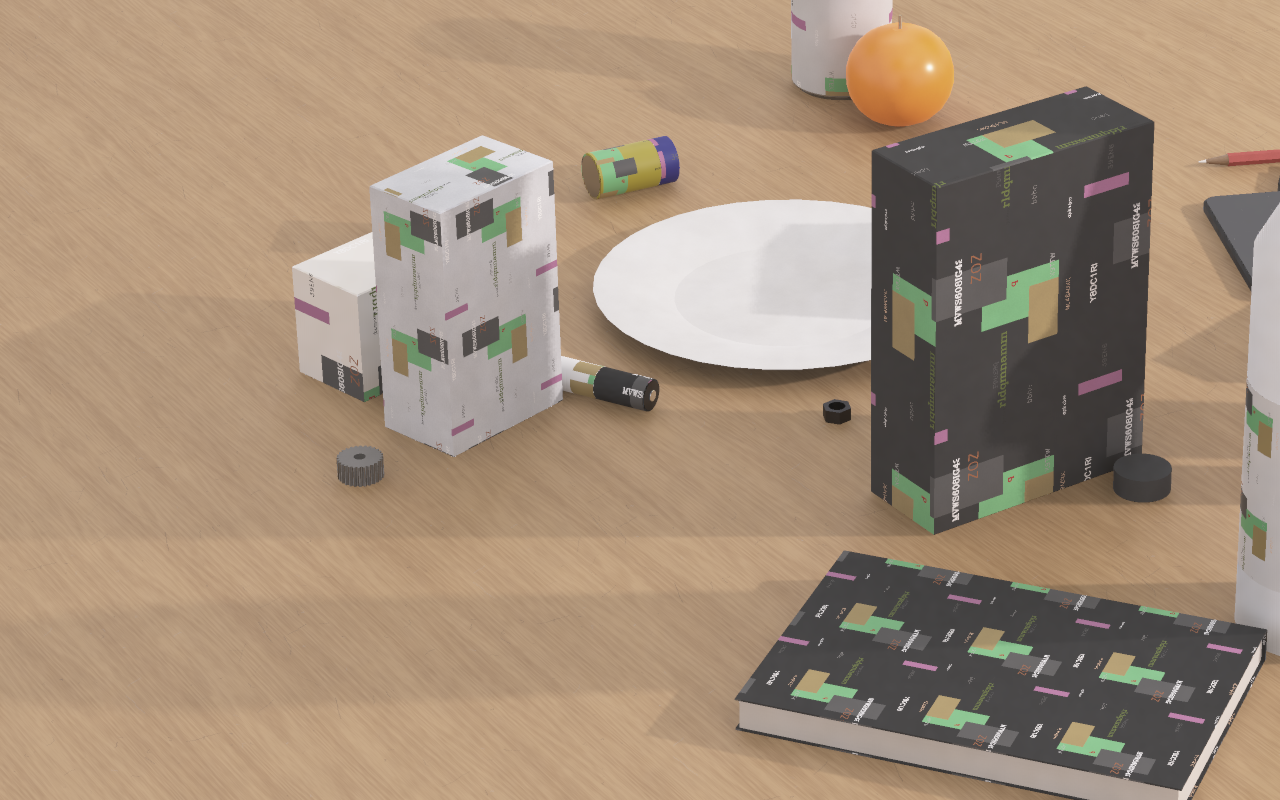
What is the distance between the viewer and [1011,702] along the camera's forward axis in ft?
6.849

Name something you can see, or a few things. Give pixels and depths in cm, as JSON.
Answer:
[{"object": "book", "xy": [1004, 682], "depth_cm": 210.5}]

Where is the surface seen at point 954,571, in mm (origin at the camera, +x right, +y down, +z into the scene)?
(179, 97, 2211)

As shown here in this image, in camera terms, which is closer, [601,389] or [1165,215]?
[601,389]

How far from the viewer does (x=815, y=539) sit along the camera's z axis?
228.7 cm

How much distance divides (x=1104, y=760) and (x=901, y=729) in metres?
0.110

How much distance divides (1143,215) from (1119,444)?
149 mm

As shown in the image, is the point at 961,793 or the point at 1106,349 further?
the point at 1106,349

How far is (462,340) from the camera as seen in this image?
7.738 ft

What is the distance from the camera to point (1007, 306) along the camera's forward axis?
2246 mm

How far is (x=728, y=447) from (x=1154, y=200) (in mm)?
453

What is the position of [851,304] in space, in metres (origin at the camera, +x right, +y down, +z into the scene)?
(0.138, -0.062, 2.547)

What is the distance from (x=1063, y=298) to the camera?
226.9cm

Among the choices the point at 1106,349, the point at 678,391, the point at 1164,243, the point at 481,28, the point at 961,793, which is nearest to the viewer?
the point at 961,793

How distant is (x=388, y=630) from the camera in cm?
220.9

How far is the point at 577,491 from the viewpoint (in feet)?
7.694

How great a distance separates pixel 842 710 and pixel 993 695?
8.3 centimetres

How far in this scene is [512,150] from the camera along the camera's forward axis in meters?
2.384
